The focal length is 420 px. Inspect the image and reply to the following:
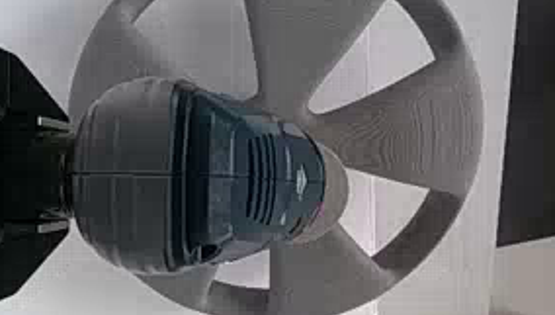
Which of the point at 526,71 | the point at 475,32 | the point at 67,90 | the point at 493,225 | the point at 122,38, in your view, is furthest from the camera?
the point at 493,225

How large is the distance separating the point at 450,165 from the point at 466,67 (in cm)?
6.4

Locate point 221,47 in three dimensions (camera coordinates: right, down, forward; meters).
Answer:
(-0.047, -0.090, 0.350)

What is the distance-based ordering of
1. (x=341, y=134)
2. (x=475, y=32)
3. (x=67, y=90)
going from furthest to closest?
(x=475, y=32) → (x=67, y=90) → (x=341, y=134)

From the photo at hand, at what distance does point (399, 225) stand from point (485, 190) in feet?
0.813

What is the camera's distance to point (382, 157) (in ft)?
0.966

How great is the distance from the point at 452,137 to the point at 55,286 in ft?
1.194

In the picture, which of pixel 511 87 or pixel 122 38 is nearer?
pixel 122 38

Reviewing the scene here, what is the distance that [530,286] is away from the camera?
139.1 cm

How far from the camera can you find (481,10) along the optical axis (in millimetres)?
1015

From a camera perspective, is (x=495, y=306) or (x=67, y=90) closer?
(x=67, y=90)

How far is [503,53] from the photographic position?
1061 mm

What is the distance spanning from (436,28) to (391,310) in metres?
1.068

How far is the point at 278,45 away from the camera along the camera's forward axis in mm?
267

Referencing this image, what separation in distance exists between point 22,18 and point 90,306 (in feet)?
0.874

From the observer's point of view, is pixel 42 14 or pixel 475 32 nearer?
pixel 42 14

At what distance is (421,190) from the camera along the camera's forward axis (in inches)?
43.37

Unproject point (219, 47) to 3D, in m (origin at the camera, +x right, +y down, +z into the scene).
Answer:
(-0.048, -0.090, 0.350)

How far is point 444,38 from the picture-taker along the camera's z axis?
286mm

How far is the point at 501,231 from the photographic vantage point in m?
1.272

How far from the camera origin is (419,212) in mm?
339

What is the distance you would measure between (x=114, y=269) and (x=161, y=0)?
0.245 metres

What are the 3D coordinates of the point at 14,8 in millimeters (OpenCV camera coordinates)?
(-204, -116, 311)
